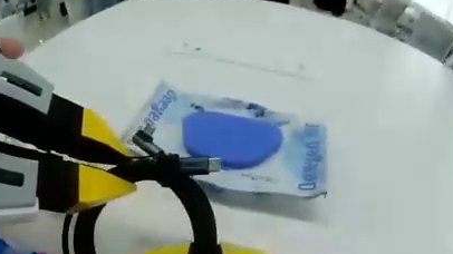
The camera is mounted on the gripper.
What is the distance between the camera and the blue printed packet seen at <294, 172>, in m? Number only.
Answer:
0.205
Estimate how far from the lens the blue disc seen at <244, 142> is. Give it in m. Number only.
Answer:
0.238
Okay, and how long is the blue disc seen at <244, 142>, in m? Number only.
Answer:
0.099
